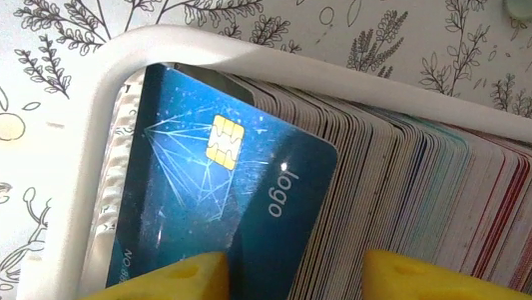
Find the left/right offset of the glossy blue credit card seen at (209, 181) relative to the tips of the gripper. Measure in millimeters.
left by 19 mm
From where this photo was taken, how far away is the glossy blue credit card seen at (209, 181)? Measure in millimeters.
86 mm
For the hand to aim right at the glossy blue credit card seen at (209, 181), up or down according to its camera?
up
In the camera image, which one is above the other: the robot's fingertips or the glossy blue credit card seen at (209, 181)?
the glossy blue credit card seen at (209, 181)
